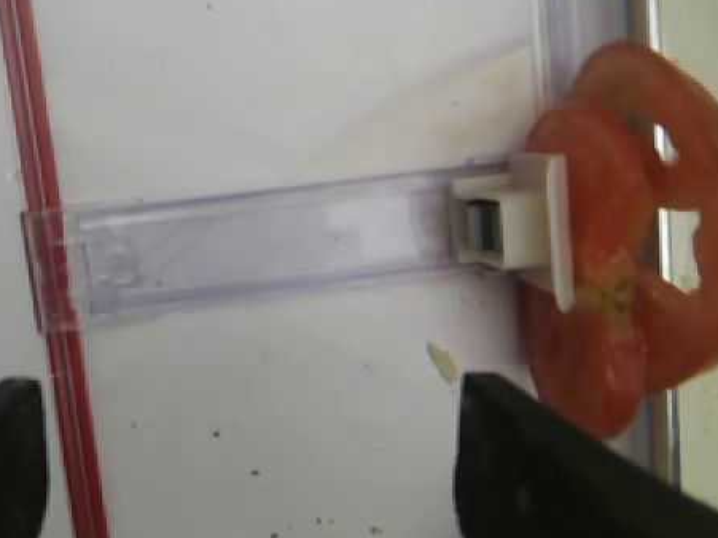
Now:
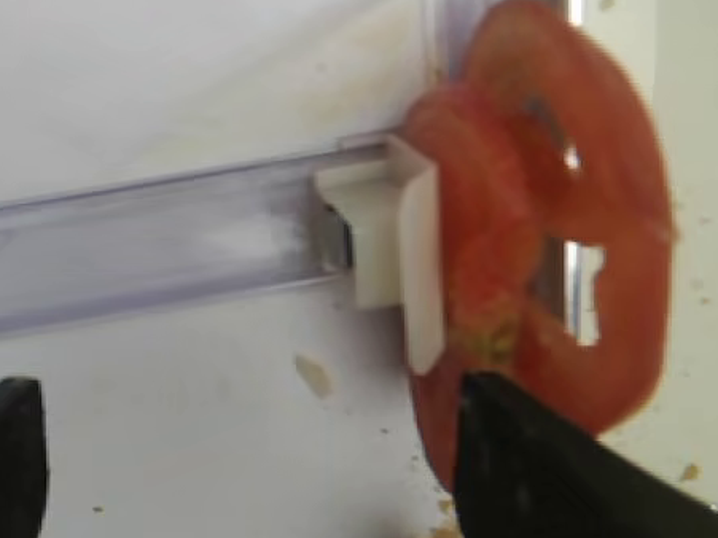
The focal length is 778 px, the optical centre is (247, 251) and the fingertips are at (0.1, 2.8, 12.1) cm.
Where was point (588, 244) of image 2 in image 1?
[687, 209]
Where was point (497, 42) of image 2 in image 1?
[599, 74]
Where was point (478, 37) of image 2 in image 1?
[583, 75]
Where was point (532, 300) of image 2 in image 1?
[640, 263]
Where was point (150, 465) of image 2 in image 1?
[301, 434]
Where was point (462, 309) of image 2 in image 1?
[590, 268]
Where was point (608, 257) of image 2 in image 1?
[703, 217]
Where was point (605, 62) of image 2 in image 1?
[689, 78]
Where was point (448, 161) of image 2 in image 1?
[573, 151]
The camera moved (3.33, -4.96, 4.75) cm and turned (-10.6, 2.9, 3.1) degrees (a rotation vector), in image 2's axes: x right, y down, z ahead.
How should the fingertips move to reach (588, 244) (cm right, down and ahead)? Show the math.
Match in image 1: (687, 209)
Lens distortion: small
Corrected for the turn = (687, 209) rotated by (10.6, -2.9, -3.1) degrees = (642, 42)
Disparity in y = 42 - 244 = -202 px
Pixels from centre = 42 - 251 = -209 px
Depth = (focal length * move down - pixels from centre * move ahead) / disparity = (778 * (-4.96) - (-209) * 4.75) / (-202) = (-3858.88 - (-992.75)) / (-202) = -2866.13 / (-202) = 14.2 cm
Right of the camera = (x - centre x) * depth / focal length = (588 - 247) * 14.2 / 778 = 6.2 cm
Down from the camera = (y - centre y) * depth / focal length = (244 - 251) * 14.2 / 778 = -0.1 cm
Offset = (right, down, depth) - fingertips = (6.2, -0.1, 14.2) - (0.1, 2.8, 12.1) = (6.1, -2.9, 2.1) cm
Would the fingertips close on that exact spot? no
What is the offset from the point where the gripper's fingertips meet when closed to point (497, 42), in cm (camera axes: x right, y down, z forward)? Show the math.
Match in image 1: (599, 74)
Lens distortion: small
Corrected for the turn = (599, 74) rotated by (10.6, -2.9, -3.1) degrees = (559, -99)
Disparity in y = -99 - 42 = -141 px
Pixels from centre = -99 - 251 = -350 px
Depth = (focal length * move down - pixels from centre * move ahead) / disparity = (778 * (-4.96) - (-350) * 4.75) / (-141) = (-3858.88 - (-1662.5)) / (-141) = -2196.38 / (-141) = 15.6 cm
Right of the camera = (x - centre x) * depth / focal length = (497 - 247) * 15.6 / 778 = 5.0 cm
Down from the camera = (y - centre y) * depth / focal length = (42 - 251) * 15.6 / 778 = -4.2 cm
Offset = (right, down, depth) - fingertips = (5.0, -4.2, 15.6) - (0.1, 2.8, 12.1) = (4.9, -7.0, 3.5) cm
Would the fingertips close on that exact spot? no
